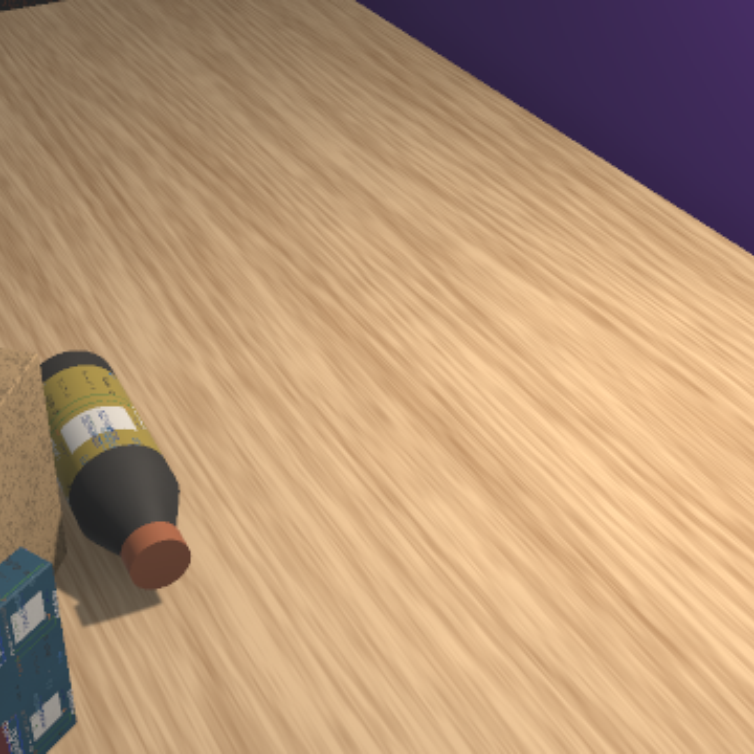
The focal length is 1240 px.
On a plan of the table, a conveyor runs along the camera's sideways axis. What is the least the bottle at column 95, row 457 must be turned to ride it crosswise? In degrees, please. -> 30 degrees
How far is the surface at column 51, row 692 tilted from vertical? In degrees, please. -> 0 degrees
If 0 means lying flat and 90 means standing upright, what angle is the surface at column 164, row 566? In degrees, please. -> 90 degrees
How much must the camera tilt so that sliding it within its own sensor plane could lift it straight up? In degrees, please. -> 37 degrees
